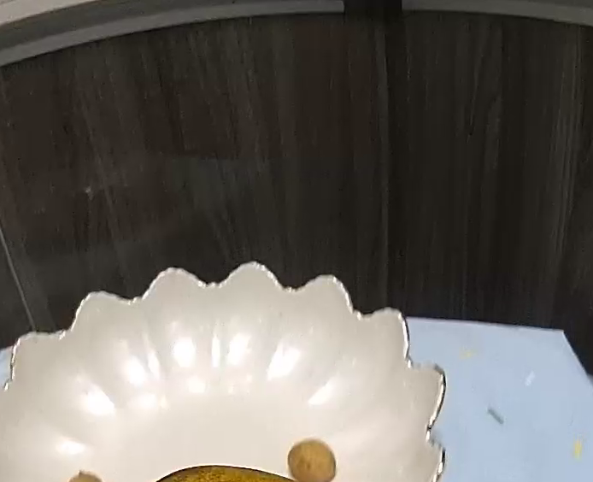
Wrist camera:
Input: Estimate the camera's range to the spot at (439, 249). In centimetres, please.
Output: About 59 cm from the camera.
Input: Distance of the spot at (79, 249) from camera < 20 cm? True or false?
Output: False.
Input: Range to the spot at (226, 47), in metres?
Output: Approximately 0.51 m.
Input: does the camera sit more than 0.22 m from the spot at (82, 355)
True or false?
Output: True.
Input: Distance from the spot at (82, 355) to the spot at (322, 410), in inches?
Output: ~7 in
